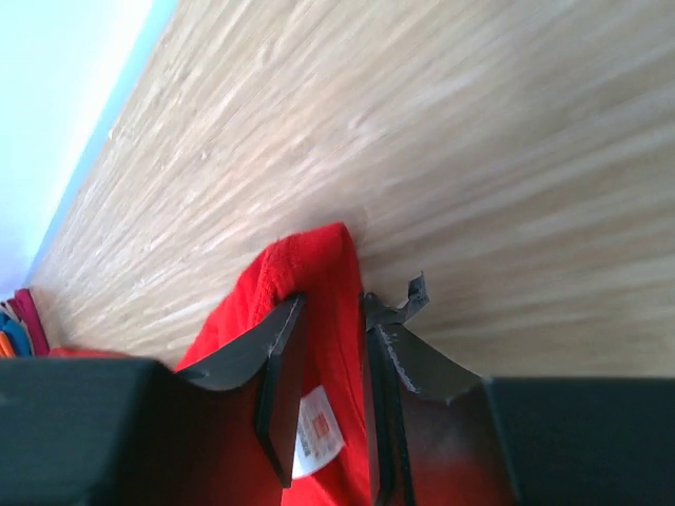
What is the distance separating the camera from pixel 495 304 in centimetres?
11.9

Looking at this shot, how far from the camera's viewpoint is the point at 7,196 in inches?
15.16

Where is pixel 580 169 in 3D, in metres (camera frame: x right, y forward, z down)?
(0.057, 0.097, -0.020)

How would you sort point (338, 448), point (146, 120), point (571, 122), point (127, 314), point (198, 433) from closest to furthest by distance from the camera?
point (198, 433) < point (571, 122) < point (338, 448) < point (146, 120) < point (127, 314)

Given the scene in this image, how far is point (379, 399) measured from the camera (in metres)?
0.091

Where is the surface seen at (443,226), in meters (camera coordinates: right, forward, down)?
(0.032, 0.125, -0.008)

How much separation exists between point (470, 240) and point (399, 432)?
7.1 centimetres

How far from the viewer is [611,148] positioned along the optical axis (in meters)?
0.092

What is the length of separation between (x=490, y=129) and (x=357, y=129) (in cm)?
4.7

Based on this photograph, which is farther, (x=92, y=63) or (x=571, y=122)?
(x=92, y=63)

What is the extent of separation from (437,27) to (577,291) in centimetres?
8.0

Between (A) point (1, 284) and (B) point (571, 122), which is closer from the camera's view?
(B) point (571, 122)

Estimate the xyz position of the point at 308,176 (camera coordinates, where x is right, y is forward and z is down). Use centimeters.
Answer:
(-1.2, 16.0, -2.9)

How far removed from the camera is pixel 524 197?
0.107m

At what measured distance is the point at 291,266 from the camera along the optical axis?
15.3 cm

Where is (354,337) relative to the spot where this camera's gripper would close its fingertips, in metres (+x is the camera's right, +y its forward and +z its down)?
(0.009, 0.005, 0.014)

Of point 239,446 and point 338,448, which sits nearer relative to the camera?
point 239,446

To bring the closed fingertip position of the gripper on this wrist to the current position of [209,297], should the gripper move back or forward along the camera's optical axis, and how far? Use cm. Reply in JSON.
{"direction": "forward", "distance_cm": 8.9}

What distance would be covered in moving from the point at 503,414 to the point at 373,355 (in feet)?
0.238

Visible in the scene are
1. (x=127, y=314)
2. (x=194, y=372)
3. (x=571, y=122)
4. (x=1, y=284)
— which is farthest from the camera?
(x=1, y=284)

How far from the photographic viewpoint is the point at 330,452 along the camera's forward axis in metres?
0.156

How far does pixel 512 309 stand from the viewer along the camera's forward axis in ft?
0.381

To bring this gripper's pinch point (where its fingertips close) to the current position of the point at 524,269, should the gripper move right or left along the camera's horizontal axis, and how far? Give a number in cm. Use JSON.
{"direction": "right", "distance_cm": 5.3}

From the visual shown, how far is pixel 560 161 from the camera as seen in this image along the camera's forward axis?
3.92 inches

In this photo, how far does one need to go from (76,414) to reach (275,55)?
154 millimetres

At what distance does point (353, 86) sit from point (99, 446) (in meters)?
0.129

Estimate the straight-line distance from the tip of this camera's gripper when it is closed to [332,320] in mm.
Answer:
9
